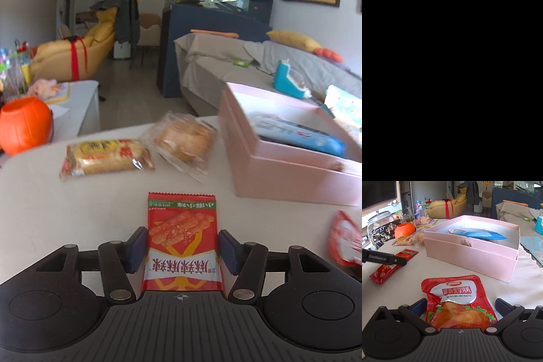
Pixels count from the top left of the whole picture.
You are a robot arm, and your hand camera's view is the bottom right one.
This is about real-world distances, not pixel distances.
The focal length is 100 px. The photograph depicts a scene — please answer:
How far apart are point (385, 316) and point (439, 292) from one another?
7.9 cm

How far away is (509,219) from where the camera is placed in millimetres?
983

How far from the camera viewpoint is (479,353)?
36mm

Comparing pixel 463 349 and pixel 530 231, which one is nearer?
pixel 463 349

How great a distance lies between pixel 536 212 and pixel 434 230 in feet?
5.588

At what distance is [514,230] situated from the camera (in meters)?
0.260

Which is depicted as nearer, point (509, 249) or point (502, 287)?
point (509, 249)

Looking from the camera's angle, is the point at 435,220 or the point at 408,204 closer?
the point at 435,220

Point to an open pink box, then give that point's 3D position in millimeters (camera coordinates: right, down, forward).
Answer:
(473, 253), at (36, -31, 174)

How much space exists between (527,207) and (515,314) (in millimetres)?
1794

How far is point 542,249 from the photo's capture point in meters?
0.424

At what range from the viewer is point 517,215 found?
112.4cm

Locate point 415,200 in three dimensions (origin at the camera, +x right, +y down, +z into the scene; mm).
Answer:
(-1175, -2165, 2485)

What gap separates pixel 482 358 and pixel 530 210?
1.806m

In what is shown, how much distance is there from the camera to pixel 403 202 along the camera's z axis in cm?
193.9

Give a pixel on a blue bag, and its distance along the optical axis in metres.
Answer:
(480, 234), 0.180 metres

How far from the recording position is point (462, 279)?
0.548 ft

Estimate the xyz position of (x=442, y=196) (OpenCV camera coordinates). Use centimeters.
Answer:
(-52.9, -341.4, 382.5)

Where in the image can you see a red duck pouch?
(456, 302)

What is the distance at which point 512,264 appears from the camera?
0.469 ft
